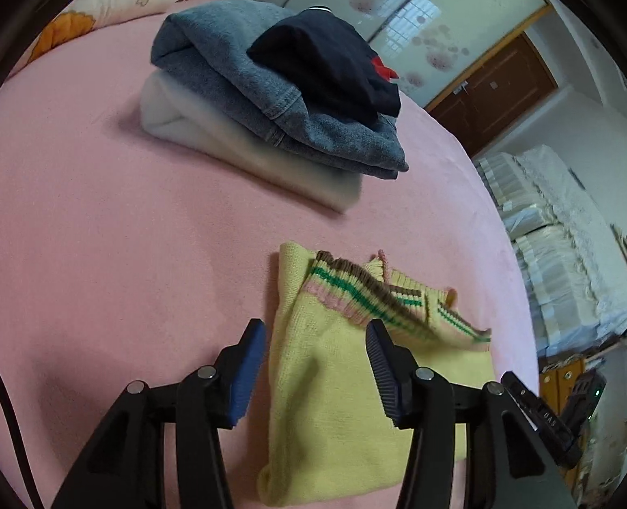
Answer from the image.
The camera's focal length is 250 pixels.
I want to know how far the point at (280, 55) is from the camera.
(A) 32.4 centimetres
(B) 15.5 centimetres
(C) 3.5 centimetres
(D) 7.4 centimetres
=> (B) 15.5 centimetres
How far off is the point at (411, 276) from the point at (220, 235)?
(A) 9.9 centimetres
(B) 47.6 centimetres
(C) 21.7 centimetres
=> (C) 21.7 centimetres
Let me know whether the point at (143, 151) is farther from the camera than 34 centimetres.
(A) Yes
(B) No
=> (B) No
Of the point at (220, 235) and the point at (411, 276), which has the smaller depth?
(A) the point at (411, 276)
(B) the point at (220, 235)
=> (B) the point at (220, 235)
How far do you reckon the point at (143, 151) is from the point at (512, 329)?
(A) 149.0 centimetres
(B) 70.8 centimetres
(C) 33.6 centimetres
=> (B) 70.8 centimetres
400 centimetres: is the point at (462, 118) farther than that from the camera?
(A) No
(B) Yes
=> (A) No
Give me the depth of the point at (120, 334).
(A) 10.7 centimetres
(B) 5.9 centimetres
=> (A) 10.7 centimetres
